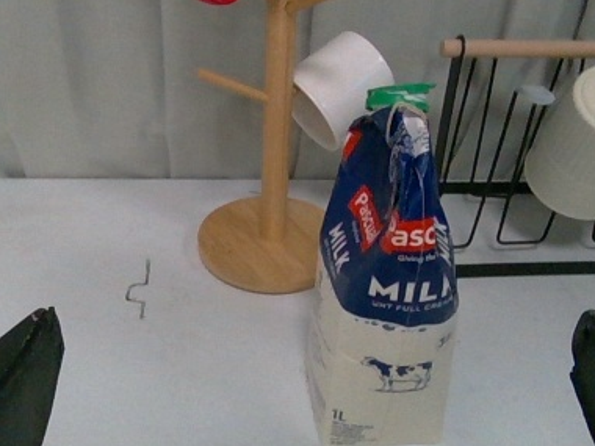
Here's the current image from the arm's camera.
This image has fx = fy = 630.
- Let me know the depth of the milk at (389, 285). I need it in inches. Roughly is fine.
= 12
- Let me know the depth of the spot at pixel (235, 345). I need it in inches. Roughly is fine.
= 18
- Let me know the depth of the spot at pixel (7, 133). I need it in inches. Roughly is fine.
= 23
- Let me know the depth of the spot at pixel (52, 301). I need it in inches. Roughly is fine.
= 19
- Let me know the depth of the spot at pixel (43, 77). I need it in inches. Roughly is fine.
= 21
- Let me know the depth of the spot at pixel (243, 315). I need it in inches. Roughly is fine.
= 19
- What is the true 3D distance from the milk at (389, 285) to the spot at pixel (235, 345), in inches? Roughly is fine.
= 7
